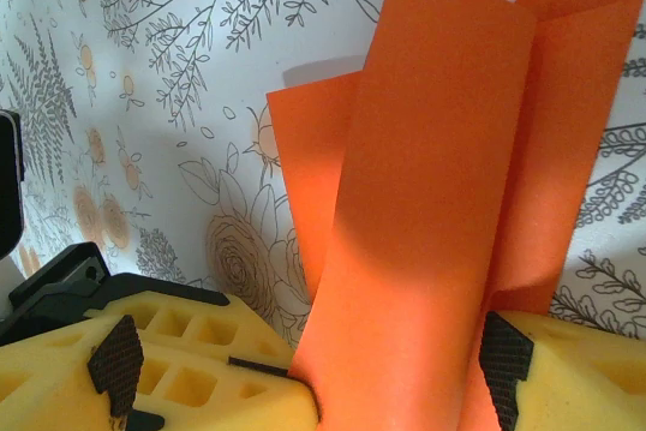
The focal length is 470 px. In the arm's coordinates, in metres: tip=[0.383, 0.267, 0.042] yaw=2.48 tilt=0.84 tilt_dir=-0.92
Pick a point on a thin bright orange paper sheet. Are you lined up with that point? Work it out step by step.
Thin bright orange paper sheet: pixel (376, 315)
Going straight down, the gripper lands at: (346, 314)
Error right in the image ≈ 0.007 m
Error up in the image ≈ 0.002 m
Image right, in the arm's axes = (cos(yaw), sin(yaw)) = (cos(2.48), sin(2.48)) = (-0.789, 0.614)
Image up, in the arm's axes = (-sin(yaw), cos(yaw)) = (-0.614, -0.789)
Move = error right × image right + error up × image up = 0.007 × (-0.789, 0.614) + 0.002 × (-0.614, -0.789) = (-0.007, 0.003) m
New position = tip + move = (0.383, 0.267) + (-0.007, 0.003) = (0.376, 0.270) m
Distance to move = √((-0.007)² + 0.003²) = 0.008 m
Lined up (within 0.02 m)? 0.008 < 0.02, so yes
